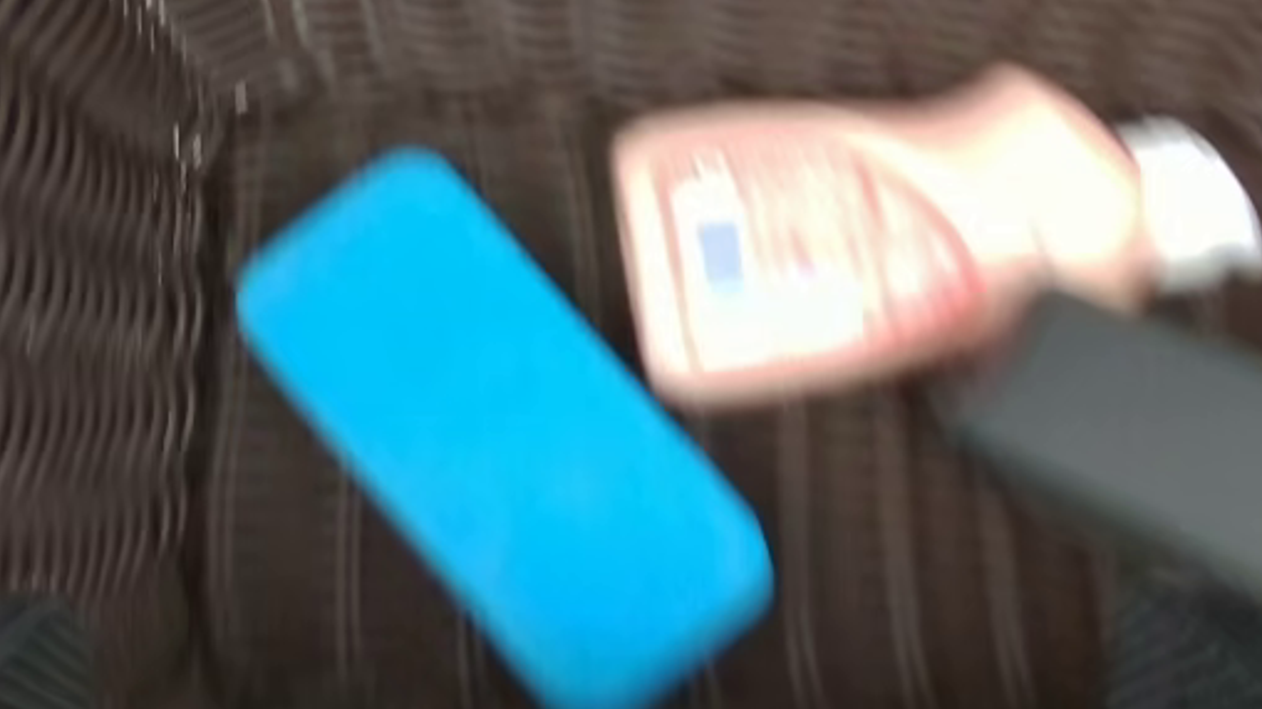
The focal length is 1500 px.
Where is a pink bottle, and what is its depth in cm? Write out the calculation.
Pixel: (869, 241)
Opposite edges: (625, 271), (1235, 177)
Span in pixels = √((1235 − 625)² + (271 − 177)²) = 617 px
True span ≈ 11.4 cm
Depth = focal length × true span ÷ span in pixels = 1500 × 11.4 ÷ 617 = 27.7 cm
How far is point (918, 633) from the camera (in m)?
0.292
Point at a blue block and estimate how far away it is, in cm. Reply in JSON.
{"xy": [499, 440], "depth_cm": 27.1}
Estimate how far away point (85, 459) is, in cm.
26.8
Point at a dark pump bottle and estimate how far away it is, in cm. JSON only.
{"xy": [1166, 430], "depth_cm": 23.0}
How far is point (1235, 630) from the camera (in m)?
0.106
